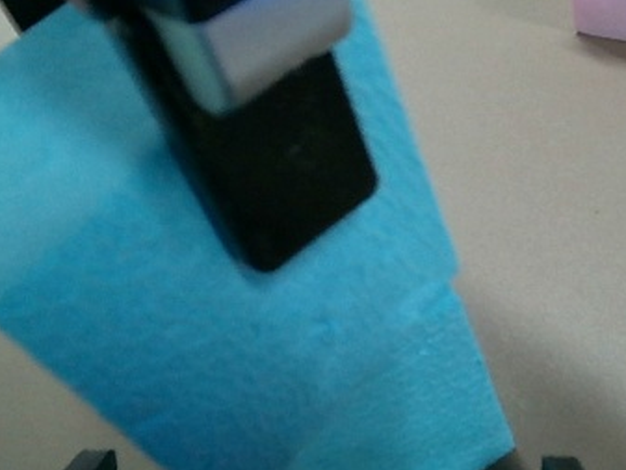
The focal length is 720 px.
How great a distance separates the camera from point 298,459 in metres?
0.138

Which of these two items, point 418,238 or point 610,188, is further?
point 610,188

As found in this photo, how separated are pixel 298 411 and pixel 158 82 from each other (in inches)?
2.70

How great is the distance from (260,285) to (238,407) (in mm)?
24

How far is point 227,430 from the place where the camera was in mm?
124

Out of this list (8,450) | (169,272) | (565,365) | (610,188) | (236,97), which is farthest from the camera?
(8,450)

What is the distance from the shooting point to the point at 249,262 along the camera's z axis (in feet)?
0.338

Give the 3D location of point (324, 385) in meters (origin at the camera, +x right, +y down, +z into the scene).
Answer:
(0.002, 0.027, 0.130)

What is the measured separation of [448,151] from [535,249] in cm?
5.9

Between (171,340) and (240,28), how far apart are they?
0.052m

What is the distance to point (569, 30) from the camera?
0.278m

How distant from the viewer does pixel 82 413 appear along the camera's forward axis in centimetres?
23.7

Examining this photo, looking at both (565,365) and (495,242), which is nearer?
(565,365)

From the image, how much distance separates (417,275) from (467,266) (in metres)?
0.097

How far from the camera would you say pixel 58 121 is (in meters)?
0.100

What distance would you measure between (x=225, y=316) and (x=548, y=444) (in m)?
0.101

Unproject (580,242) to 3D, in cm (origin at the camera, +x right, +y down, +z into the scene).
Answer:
(8.0, 0.2, 20.8)

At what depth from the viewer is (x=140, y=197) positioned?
9.6 centimetres

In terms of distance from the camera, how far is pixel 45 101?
0.102m

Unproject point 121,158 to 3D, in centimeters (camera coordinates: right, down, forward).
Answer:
(-2.5, -1.0, 9.6)

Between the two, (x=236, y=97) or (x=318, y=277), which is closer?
(x=236, y=97)

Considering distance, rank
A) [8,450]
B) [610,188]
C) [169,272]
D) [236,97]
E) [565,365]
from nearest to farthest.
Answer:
[236,97], [169,272], [565,365], [610,188], [8,450]

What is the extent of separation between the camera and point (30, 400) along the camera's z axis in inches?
9.78
